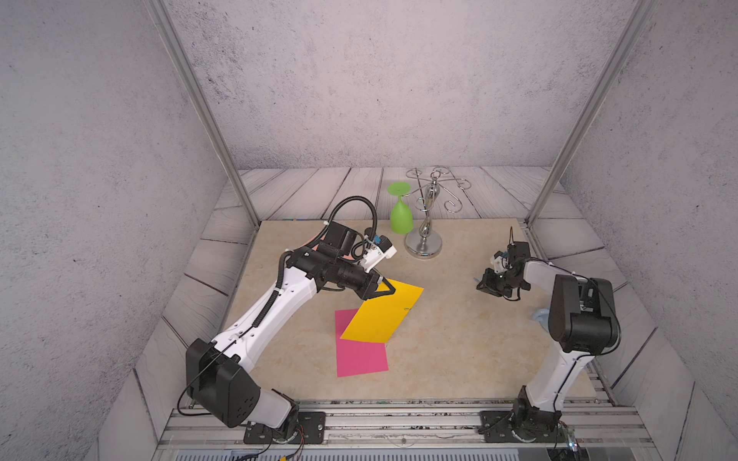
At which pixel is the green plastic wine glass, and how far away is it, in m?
(401, 223), 1.016 m
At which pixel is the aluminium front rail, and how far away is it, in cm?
(402, 428), 75.8 cm
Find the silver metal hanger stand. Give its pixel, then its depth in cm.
(439, 178), 92.5 cm
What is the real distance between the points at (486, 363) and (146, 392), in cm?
88.0
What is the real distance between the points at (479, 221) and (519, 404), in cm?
74.8
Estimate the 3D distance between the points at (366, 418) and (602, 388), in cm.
67.4
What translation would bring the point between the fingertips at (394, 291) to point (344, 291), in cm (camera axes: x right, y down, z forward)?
-11.7, -0.7, -5.1
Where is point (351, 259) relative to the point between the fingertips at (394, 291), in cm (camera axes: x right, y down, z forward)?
-10.1, -8.1, -5.9
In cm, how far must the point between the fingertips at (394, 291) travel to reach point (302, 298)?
26.8
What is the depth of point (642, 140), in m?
0.744
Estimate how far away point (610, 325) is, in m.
0.516
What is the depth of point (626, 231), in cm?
79.6
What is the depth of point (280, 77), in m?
0.848
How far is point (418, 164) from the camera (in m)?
1.075
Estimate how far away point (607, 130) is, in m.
0.854
